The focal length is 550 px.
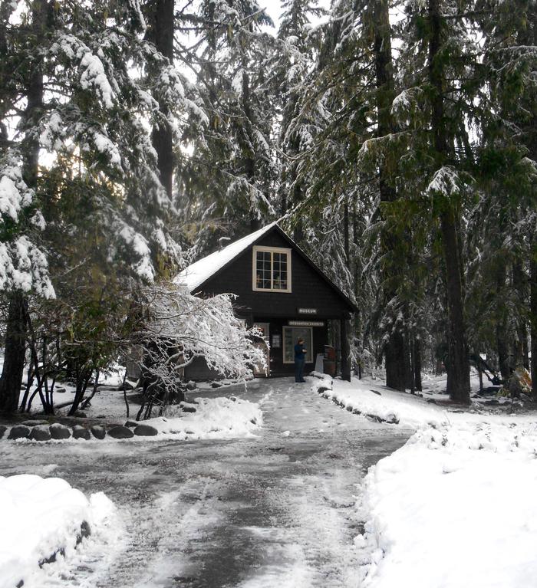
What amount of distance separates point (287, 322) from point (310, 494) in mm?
20234

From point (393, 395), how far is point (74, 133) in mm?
14154

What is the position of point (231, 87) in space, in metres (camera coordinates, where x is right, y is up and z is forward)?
(-1.12, 6.23, 16.56)

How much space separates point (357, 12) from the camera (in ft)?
61.1

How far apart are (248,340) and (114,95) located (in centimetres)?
614

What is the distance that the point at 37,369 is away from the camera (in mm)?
12398

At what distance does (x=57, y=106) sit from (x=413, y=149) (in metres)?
9.85

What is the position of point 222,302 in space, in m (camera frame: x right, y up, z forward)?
(-1.11, -0.20, 13.12)

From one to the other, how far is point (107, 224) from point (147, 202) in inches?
65.5

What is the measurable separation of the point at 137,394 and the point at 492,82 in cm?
1591

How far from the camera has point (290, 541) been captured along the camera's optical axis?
5.12 meters

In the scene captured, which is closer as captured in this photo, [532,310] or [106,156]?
[106,156]

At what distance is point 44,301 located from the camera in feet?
36.0

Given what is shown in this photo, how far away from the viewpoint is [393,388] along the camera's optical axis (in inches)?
883

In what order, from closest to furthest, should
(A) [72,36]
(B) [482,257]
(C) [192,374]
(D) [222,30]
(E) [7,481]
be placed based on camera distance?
1. (E) [7,481]
2. (A) [72,36]
3. (D) [222,30]
4. (B) [482,257]
5. (C) [192,374]

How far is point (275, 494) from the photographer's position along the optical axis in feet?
22.5

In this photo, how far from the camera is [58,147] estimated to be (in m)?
10.1

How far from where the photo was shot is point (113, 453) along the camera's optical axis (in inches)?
374

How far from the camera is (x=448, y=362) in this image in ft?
92.9

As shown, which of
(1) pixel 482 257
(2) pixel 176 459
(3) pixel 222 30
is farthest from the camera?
(1) pixel 482 257

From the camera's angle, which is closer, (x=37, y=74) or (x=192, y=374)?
(x=37, y=74)

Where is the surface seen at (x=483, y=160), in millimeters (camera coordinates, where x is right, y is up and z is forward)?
(6239, 3870, 15914)

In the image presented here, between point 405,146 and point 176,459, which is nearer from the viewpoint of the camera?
point 176,459
